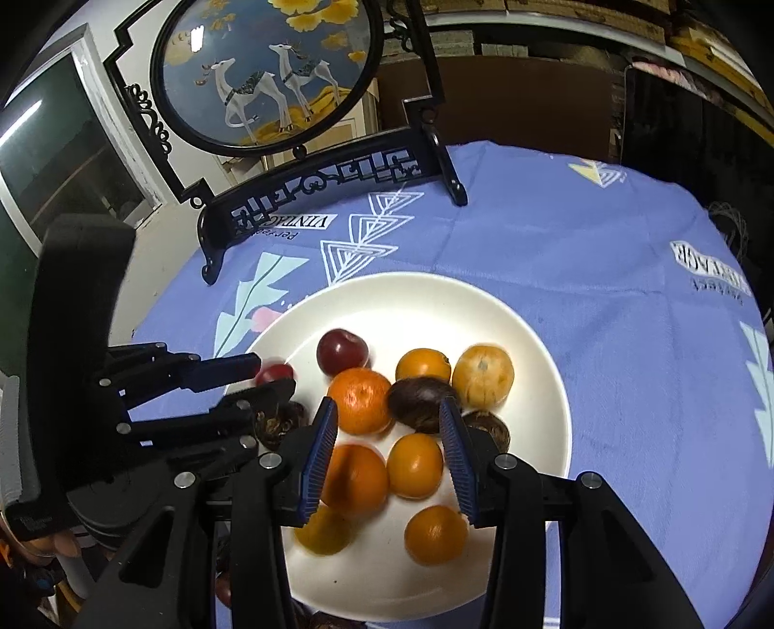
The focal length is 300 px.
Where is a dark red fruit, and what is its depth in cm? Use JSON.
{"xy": [342, 350], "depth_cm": 20.7}
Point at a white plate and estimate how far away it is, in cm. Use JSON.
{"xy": [399, 313], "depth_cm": 24.8}
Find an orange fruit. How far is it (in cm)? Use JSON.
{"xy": [415, 461], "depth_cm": 15.5}
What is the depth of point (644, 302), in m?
0.202
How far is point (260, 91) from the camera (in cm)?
25.5
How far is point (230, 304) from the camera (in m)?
0.341
